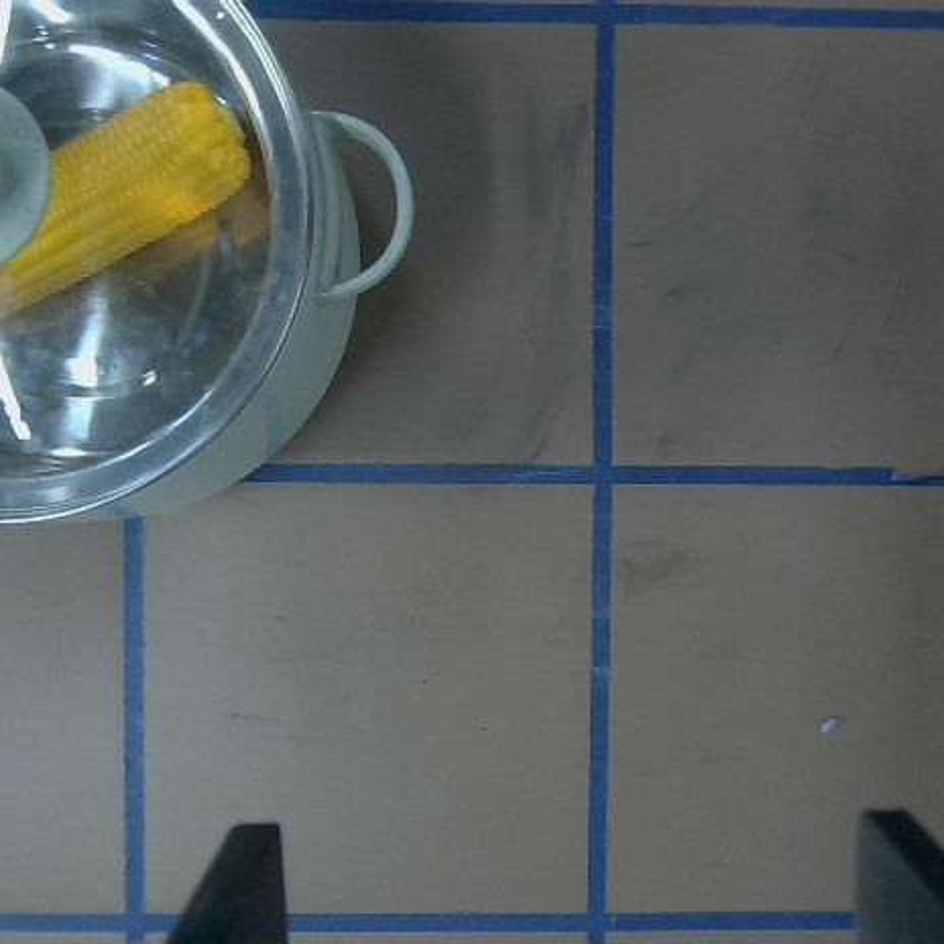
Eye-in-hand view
Robot, how far forward along the approach axis is the lid at pixel 3,401 from your fingertips in centimetres? -> 23.1
For the lid at pixel 3,401, what's the left/right correction for the gripper in centimetres? Positive means right. -> -21.2
Identify whether the corn is left or right of the gripper in the image. -> left
Compute the distance along the gripper's forward axis from the finger tips to the corn. [centimetres] -> 24.3
In the gripper's own coordinates, how far up or down is the corn from its approach axis in centimetres? Positive means down. -> -17.1
Point the gripper at the lid at pixel 3,401: going by the camera picture, up or down? -> up
